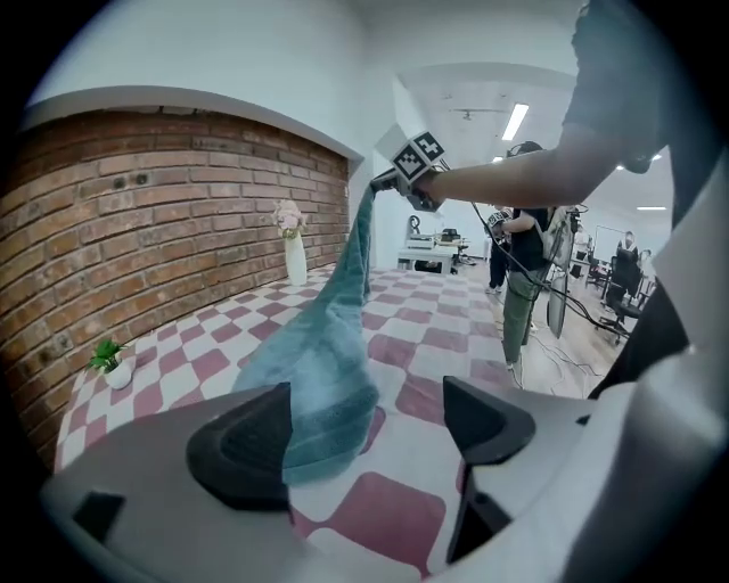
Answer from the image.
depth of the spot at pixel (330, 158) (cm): 85.9
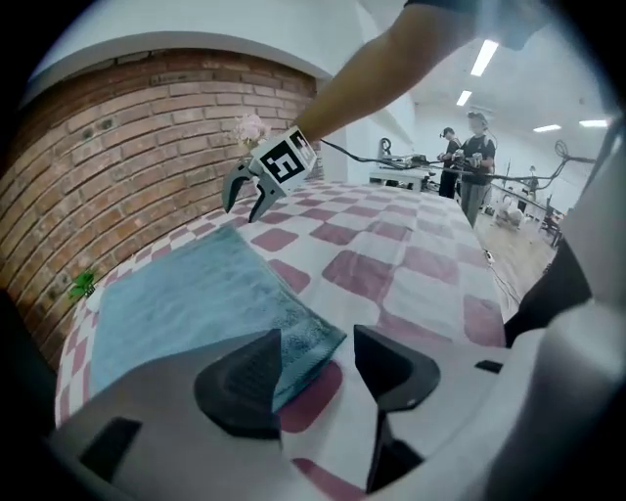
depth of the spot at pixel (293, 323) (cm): 13.8
